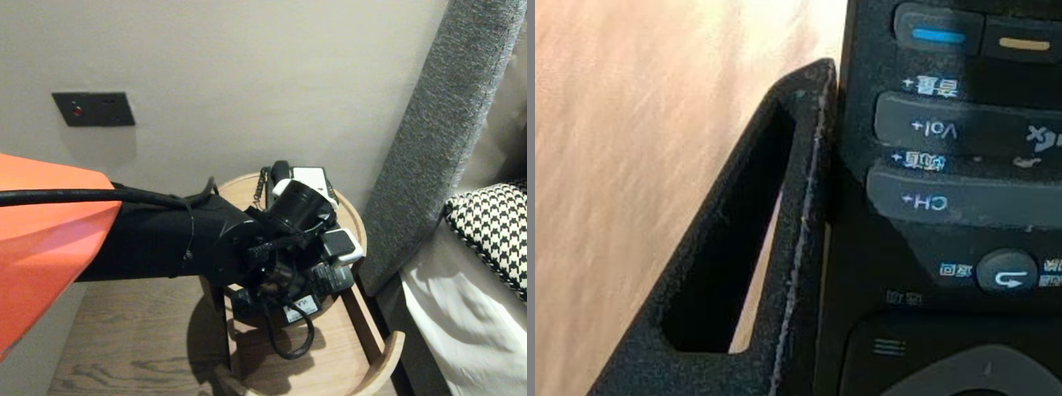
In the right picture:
In this picture, how far from the camera is point [723, 42]? Answer in a sentence.
In camera coordinates, point [723, 42] has a depth of 240 millimeters.

Find the depth of point [568, 371]. Answer in a sentence.
The camera sees point [568, 371] at a depth of 280 millimeters.

In three-dimensional space, how far apart are point [559, 82] and point [557, 24]? Answer in a sentence.
The Euclidean distance from point [559, 82] to point [557, 24] measures 16 millimeters.

Less than 100 millimeters between the lens and point [557, 24]?
No

